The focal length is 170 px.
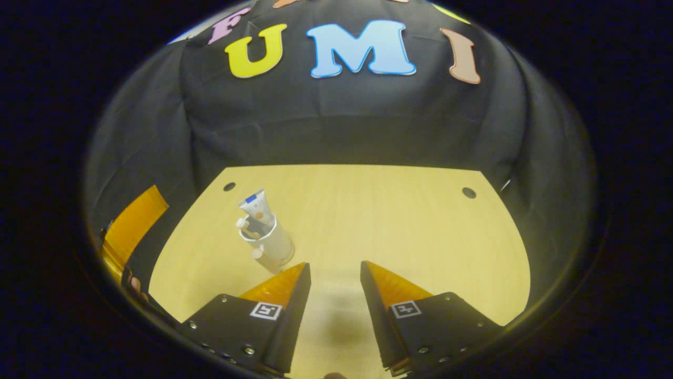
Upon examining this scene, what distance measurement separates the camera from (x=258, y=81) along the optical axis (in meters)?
0.48

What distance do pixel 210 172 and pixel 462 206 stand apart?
1188 millimetres

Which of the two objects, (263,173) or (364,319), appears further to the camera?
(263,173)

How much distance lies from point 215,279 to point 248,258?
0.362ft

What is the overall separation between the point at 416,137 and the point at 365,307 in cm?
59.2

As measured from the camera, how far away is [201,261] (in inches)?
11.41

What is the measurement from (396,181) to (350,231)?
24.5cm

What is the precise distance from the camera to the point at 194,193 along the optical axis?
0.72 m

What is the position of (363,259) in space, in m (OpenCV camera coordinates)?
(0.051, 0.148, 0.313)

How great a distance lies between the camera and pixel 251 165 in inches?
29.80

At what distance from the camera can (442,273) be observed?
256mm

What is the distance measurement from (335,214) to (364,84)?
1.569 feet

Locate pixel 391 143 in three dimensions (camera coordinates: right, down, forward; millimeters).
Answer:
(196, -210, 568)

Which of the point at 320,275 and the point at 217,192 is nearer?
the point at 320,275

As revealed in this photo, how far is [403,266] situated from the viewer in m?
0.29

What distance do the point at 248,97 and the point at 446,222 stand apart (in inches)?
34.17

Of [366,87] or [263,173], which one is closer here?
[366,87]

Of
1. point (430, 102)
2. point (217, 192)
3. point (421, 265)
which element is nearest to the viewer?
point (421, 265)

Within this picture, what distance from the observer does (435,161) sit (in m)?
0.57

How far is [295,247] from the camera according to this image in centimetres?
34.5

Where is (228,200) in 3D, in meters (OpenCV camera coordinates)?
(-0.364, 0.022, 0.479)

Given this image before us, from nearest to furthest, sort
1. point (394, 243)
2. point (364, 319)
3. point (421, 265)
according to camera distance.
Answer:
point (364, 319)
point (421, 265)
point (394, 243)

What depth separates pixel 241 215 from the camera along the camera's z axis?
16.73 inches
